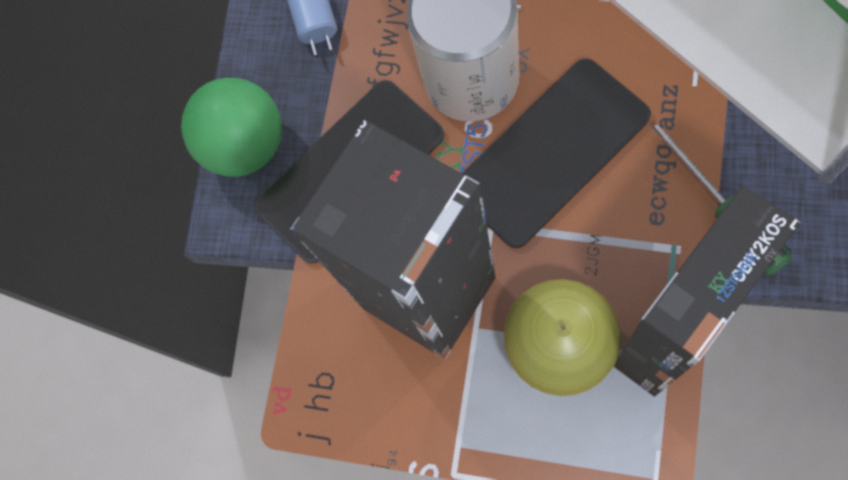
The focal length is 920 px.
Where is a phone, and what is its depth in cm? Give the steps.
Pixel: (555, 150)
Endpoints: (519, 117), (585, 184)
Apparent span = √((585 - 519)² + (184 - 117)²) = 94 px
Physical span ≈ 7.2 cm
Depth = focal length × physical span / apparent span = 920 × 7.2 / 94 = 70.5 cm
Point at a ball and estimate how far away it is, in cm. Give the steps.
Pixel: (231, 127)
Endpoints: (182, 127), (280, 127)
Apparent span = 280 - 182 = 98 px
Physical span ≈ 7.0 cm
Depth = focal length × physical span / apparent span = 920 × 7.0 / 98 = 65.7 cm
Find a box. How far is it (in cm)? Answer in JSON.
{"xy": [402, 237], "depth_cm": 46.4}
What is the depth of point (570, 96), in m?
0.695
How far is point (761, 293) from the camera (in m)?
0.648
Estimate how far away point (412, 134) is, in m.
0.701
